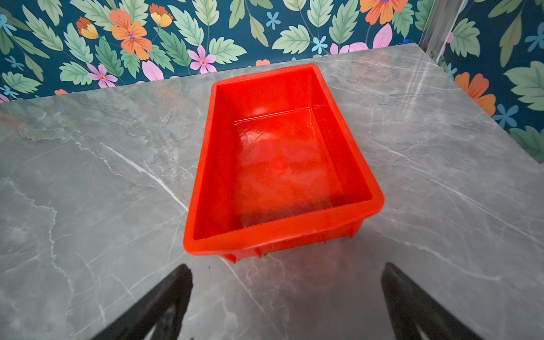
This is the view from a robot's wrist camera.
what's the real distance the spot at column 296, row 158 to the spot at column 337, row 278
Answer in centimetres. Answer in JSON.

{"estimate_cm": 12.2}

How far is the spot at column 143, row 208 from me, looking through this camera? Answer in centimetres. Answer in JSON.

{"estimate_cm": 21.9}

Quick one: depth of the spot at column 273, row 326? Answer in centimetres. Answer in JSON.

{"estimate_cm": 13.9}

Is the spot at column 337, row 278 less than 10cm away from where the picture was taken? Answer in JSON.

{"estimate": false}

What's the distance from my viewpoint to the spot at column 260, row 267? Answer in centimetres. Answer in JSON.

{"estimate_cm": 16.4}

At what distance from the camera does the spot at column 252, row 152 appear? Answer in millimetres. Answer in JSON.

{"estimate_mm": 243}

